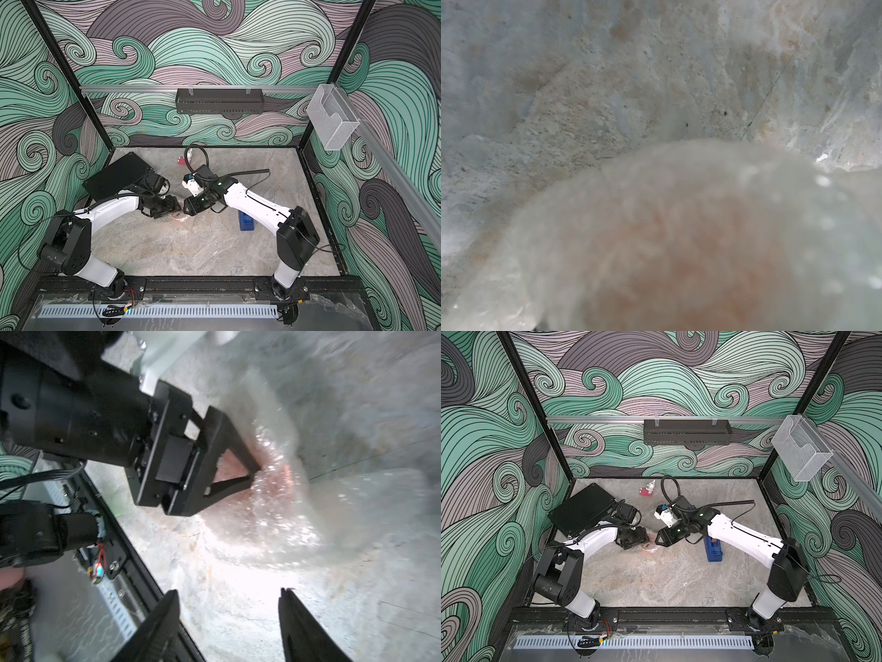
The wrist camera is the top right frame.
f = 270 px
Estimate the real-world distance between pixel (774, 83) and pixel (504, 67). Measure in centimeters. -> ~14.0 cm.
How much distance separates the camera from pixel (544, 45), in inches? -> ~4.3 in.
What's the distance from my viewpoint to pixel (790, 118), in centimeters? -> ~17.4 cm.
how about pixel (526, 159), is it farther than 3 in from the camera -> Yes.
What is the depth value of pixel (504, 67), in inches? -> ~4.2 in.
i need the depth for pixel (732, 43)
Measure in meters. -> ~0.143 m.
